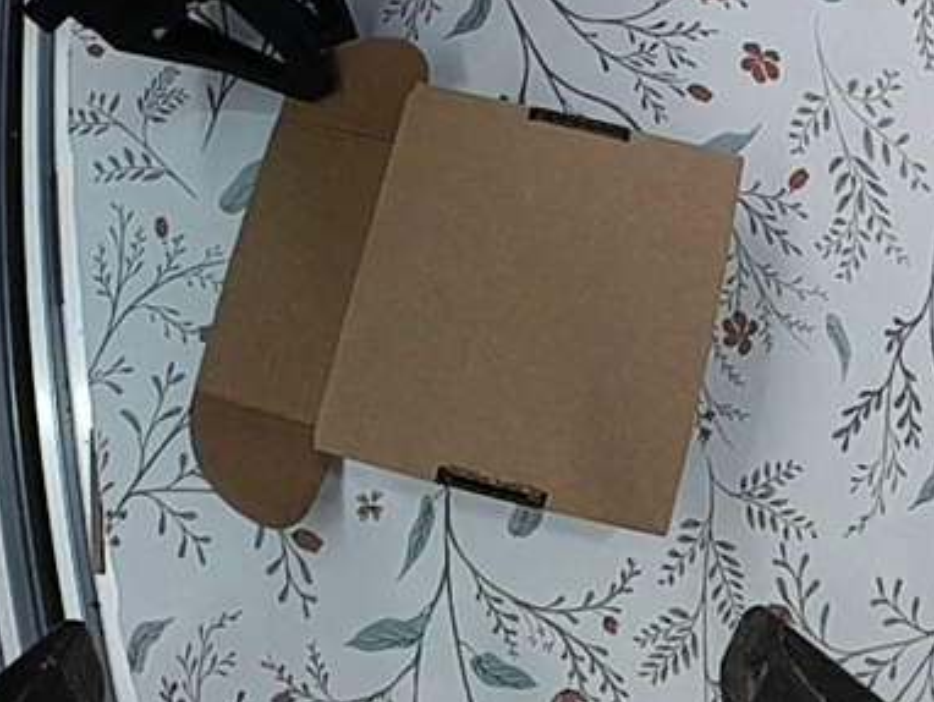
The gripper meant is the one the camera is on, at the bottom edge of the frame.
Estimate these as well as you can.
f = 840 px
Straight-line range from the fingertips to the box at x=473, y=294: 142 millimeters.
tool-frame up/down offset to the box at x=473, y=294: Down: 23 millimeters.
